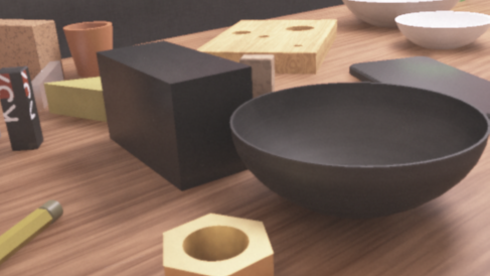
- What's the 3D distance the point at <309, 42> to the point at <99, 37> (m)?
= 0.199
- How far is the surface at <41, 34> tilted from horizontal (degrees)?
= 90
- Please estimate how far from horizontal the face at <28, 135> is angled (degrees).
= 90
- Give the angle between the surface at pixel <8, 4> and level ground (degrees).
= 90
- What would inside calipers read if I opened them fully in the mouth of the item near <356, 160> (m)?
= 0.113
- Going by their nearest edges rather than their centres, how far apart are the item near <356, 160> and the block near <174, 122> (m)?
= 0.005
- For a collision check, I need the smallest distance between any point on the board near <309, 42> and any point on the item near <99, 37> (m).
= 0.083
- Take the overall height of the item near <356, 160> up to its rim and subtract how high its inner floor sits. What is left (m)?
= 0.038
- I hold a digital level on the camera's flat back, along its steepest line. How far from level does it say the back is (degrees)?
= 69
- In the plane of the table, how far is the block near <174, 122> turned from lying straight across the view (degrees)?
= 55
